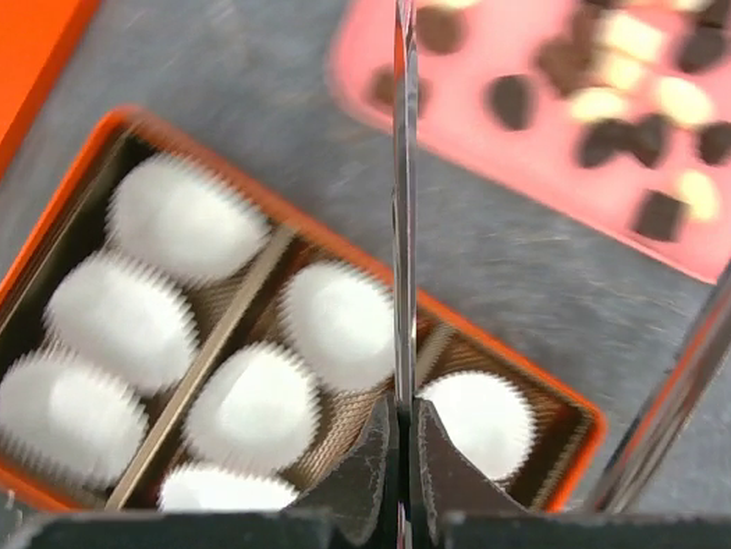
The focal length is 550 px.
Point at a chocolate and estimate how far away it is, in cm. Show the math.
Pixel: (717, 138)
Edge pixels: (719, 121), (719, 163)
Size in the image = 163 - 121 = 42 px
Actual size: about 2.6 cm
Distance from the camera = focal length * actual size / size in the image = 550 * 2.6 / 42 = 34.0 cm
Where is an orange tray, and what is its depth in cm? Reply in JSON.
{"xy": [130, 135], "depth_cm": 29.1}
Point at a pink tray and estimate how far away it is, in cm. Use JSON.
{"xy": [529, 160], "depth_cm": 35.2}
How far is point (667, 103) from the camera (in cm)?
34.9
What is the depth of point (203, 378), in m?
0.30
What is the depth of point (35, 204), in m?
0.33
